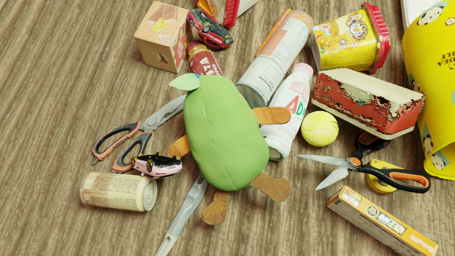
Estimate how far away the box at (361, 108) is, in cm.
56.0
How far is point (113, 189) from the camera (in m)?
0.52
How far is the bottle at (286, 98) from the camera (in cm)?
60.9
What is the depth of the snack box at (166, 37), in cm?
66.2
